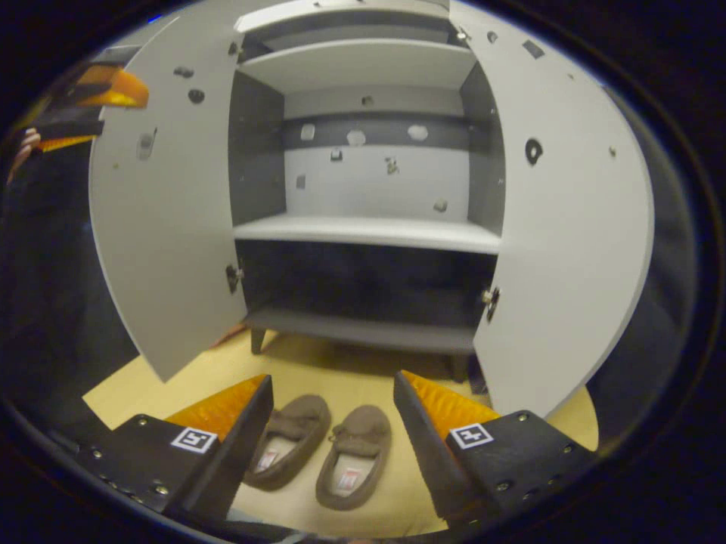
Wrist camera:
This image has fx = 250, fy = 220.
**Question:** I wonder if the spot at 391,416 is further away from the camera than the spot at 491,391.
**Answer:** Yes.

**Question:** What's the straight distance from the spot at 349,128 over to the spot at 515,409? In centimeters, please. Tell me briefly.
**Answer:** Around 73.7 cm, point to point.

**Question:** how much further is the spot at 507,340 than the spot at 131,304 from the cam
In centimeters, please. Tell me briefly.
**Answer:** My estimate is 8.1 cm.

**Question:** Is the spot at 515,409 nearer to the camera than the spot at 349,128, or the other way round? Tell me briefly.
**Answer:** The spot at 515,409, it seems.

